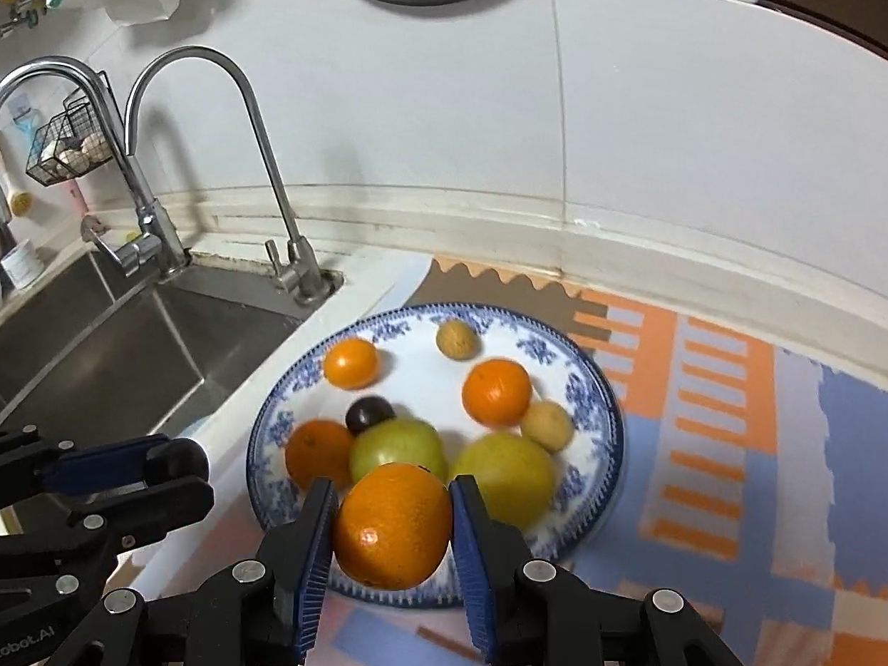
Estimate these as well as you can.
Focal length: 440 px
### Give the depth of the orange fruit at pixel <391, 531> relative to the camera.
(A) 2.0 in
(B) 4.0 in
(B)

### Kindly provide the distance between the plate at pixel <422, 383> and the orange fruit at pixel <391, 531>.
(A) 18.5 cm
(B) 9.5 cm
(A)

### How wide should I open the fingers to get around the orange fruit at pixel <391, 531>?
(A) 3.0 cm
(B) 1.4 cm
(A)

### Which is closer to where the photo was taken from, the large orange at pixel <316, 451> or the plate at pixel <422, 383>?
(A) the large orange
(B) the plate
(A)

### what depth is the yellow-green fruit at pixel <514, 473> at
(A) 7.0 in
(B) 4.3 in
(A)

